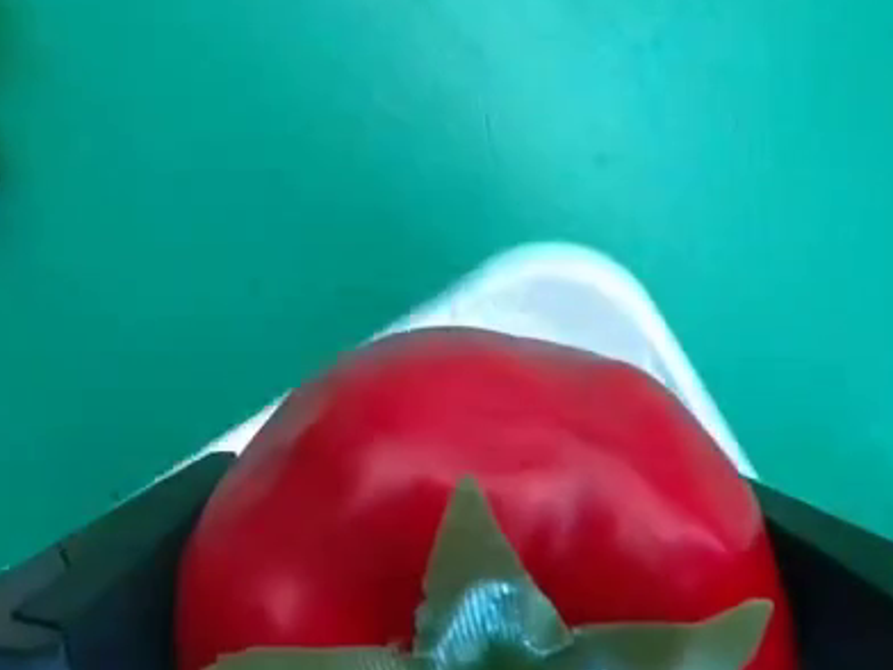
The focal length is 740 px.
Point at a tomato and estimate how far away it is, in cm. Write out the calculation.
Location: (443, 406)
Endpoints: (187, 549), (768, 549)
Size in pixels = 768 − 187 = 581 px
Actual size ≈ 6.1 cm
Depth = focal length × actual size ÷ size in pixels = 740 × 6.1 ÷ 581 = 7.8 cm
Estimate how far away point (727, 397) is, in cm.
23.6
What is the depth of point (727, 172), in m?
0.222
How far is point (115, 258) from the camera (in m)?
0.241
